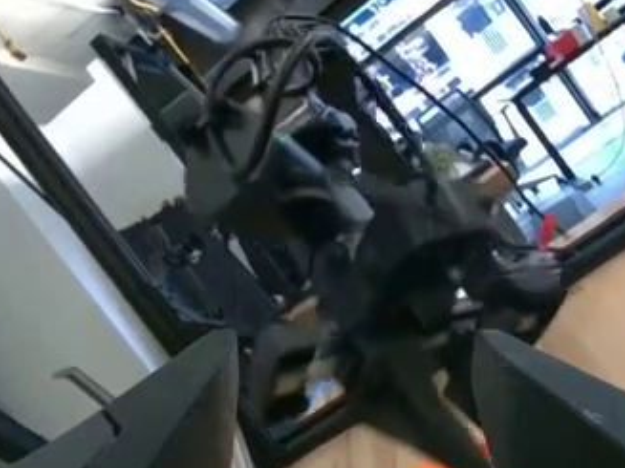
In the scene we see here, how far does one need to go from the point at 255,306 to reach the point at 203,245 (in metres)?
0.281

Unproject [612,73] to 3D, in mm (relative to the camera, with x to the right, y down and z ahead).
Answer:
(1909, -1019, 3977)

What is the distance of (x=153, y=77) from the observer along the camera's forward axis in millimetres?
2148

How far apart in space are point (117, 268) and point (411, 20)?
380.6cm

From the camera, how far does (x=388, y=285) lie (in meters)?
0.308

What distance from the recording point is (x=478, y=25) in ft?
13.481

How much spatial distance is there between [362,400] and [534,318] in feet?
0.392

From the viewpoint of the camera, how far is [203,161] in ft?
1.115

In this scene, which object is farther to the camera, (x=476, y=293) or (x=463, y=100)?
(x=463, y=100)

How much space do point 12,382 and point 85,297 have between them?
0.732 m

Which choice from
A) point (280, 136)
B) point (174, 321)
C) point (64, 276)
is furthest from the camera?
point (64, 276)

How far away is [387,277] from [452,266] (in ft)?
0.125

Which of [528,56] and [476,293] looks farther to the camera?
[528,56]

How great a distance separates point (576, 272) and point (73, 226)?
619mm

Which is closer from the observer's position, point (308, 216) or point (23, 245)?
point (308, 216)

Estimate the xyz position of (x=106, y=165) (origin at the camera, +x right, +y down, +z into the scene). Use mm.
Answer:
(-1282, -426, 3896)

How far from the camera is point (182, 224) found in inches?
87.16

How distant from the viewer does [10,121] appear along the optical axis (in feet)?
2.512

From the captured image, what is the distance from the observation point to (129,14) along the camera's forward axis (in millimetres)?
4182

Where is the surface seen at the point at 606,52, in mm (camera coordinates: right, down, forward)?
(1869, -1150, 3973)

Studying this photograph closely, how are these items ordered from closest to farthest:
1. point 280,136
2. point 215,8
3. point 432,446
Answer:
1. point 432,446
2. point 280,136
3. point 215,8

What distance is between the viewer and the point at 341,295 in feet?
1.058

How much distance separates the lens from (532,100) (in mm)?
4052
